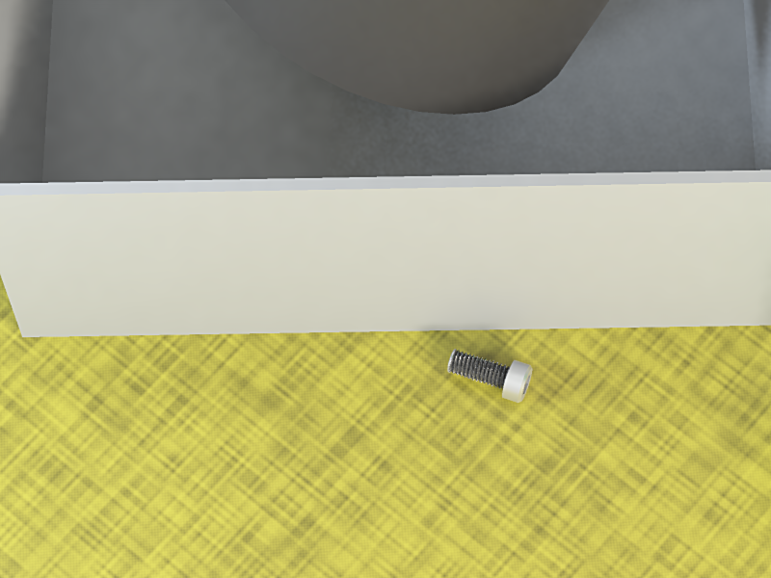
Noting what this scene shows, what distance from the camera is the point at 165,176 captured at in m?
1.13

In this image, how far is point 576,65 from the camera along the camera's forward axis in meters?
1.15

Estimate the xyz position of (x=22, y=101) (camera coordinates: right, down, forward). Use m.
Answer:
(-0.142, -0.073, 1.083)

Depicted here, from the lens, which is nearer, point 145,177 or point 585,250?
point 585,250

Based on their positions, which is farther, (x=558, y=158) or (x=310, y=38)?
(x=558, y=158)

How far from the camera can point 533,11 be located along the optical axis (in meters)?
0.99

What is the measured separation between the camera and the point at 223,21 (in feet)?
3.81

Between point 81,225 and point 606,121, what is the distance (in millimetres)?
238

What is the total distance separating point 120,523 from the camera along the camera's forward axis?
1067 millimetres

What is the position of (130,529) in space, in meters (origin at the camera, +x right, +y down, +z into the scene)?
(-0.098, 0.093, 1.066)

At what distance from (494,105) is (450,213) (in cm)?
5.2

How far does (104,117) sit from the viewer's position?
114.4 centimetres

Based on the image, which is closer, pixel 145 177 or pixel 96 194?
pixel 96 194

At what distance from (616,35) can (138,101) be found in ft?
0.66

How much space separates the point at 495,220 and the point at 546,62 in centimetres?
6.4

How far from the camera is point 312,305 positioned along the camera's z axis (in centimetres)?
107.9

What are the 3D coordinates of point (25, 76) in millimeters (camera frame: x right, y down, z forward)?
(-142, -84, 1092)

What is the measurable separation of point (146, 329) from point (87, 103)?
0.11m

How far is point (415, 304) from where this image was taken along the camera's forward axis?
107.8 centimetres

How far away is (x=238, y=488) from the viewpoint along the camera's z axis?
1.07 metres
